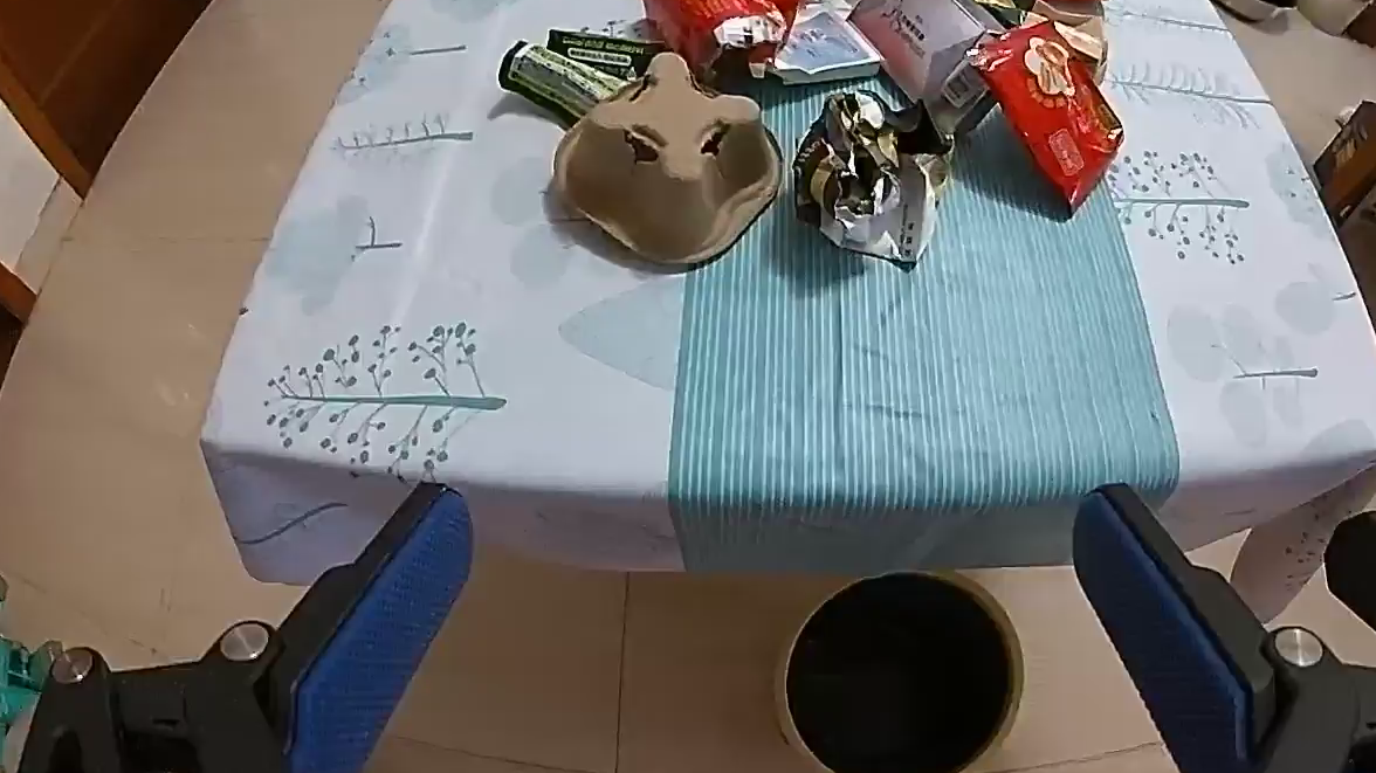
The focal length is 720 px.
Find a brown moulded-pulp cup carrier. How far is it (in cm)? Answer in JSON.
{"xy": [666, 176], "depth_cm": 30.5}
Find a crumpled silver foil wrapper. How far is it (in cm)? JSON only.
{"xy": [874, 181], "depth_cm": 31.0}
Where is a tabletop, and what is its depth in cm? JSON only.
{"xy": [418, 316], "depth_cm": 31.3}
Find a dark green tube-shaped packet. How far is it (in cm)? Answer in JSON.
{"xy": [564, 70], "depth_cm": 36.8}
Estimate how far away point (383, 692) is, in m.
0.074
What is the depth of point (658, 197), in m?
0.313
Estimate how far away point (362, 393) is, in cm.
29.0
